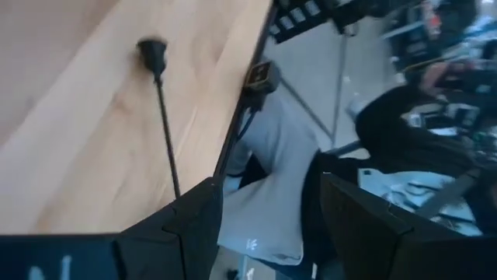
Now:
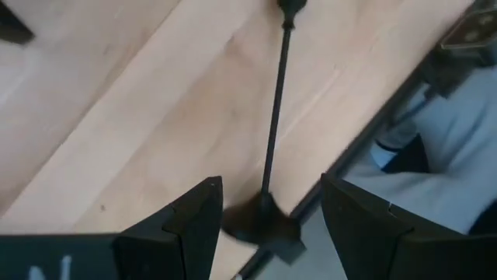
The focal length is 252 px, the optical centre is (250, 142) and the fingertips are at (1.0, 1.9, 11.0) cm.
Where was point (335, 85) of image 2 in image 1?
[197, 118]
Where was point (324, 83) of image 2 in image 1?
[189, 118]
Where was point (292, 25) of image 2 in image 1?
[160, 81]
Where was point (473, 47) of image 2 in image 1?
[260, 83]
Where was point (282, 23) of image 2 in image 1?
[153, 80]
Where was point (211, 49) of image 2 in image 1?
[100, 107]
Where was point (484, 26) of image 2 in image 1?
[261, 72]
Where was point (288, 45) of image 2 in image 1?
[160, 95]
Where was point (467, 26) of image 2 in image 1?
[254, 73]
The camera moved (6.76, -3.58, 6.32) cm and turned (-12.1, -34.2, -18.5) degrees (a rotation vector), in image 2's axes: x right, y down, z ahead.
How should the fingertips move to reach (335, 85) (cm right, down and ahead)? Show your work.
Match in image 1: (197, 118)
Lens distortion: small
With the camera's turn undone = (197, 118) rotated by (12.1, 34.2, 18.5) degrees = (374, 67)
Disparity in x = 374 - 335 = 39 px
Pixels from centre = 374 - 250 = 124 px
Depth = (focal length × move right - pixels from centre × move ahead) / disparity = (252 × 6.76 - 124 × 6.32) / 39 = (1703.52 - 783.68) / 39 = 919.84 / 39 = 23.6 cm
Right of the camera = (x - centre x) × depth / focal length = (335 - 250) × 23.6 / 252 = 8.0 cm
Down from the camera = (y - centre y) × depth / focal length = (85 - 142) × 23.6 / 252 = -5.3 cm
Offset = (right, down, depth) - fingertips = (8.0, -5.3, 23.6) - (1.0, 1.9, 11.0) = (7.0, -7.2, 12.6) cm
Between the fingers? no
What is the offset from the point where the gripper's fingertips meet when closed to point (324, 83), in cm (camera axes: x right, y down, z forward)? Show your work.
Match in image 1: (189, 118)
Lens distortion: small
With the camera's turn undone = (189, 118) rotated by (12.1, 34.2, 18.5) degrees = (365, 65)
Disparity in x = 365 - 324 = 41 px
Pixels from centre = 365 - 250 = 115 px
Depth = (focal length × move right - pixels from centre × move ahead) / disparity = (252 × 6.76 - 115 × 6.32) / 41 = (1703.52 - 726.8) / 41 = 976.72 / 41 = 23.8 cm
Right of the camera = (x - centre x) × depth / focal length = (324 - 250) × 23.8 / 252 = 7.0 cm
Down from the camera = (y - centre y) × depth / focal length = (83 - 142) × 23.8 / 252 = -5.6 cm
Offset = (right, down, depth) - fingertips = (7.0, -5.6, 23.8) - (1.0, 1.9, 11.0) = (6.0, -7.5, 12.8) cm
Between the fingers? no
